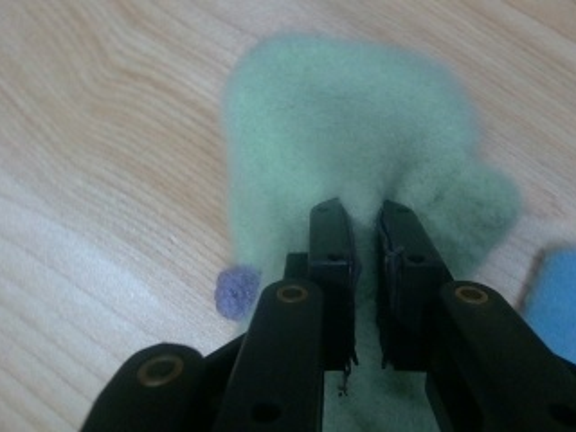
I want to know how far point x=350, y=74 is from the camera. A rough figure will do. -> 106 millimeters
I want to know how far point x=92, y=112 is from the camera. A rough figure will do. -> 129 millimeters
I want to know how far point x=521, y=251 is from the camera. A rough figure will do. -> 112 millimeters
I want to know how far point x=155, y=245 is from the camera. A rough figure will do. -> 121 millimeters
